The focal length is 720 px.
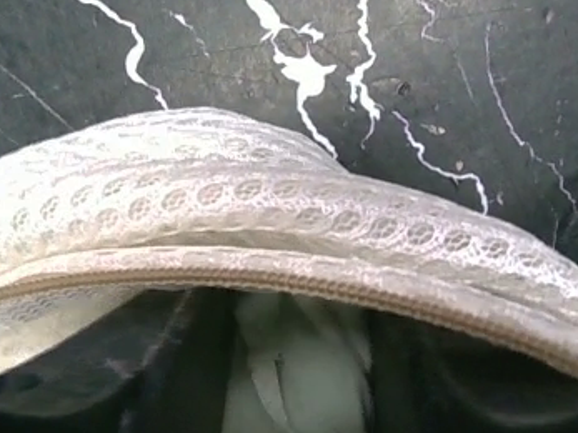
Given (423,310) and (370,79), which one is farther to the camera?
(370,79)

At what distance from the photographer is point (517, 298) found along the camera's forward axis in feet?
0.29

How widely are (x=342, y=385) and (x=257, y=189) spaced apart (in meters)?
0.05

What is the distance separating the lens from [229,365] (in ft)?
0.41

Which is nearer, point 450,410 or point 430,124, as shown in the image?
point 450,410

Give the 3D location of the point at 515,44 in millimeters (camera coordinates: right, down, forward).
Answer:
(47, -36, 146)

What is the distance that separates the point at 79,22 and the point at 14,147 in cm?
3.0

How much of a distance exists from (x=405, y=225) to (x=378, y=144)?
6.3 centimetres

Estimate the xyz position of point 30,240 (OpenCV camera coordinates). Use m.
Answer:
(-0.035, 0.003, 0.099)

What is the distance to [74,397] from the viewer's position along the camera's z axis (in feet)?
0.24

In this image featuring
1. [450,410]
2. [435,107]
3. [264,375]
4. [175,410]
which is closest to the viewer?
[450,410]

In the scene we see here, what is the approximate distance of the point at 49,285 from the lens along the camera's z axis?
96 millimetres

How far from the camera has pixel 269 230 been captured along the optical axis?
0.09 metres

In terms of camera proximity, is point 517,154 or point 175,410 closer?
point 175,410

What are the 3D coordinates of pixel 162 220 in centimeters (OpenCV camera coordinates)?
(-1.6, 0.0, 9.3)

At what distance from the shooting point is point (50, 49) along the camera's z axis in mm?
151

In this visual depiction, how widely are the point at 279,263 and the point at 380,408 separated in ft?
0.15

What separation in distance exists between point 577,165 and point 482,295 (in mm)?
74

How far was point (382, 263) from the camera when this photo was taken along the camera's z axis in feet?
0.29

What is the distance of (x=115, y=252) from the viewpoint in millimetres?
94

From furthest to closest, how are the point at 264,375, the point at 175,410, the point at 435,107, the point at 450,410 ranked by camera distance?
the point at 435,107 → the point at 264,375 → the point at 175,410 → the point at 450,410

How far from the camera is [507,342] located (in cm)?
8.4

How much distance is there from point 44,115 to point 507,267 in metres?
0.11
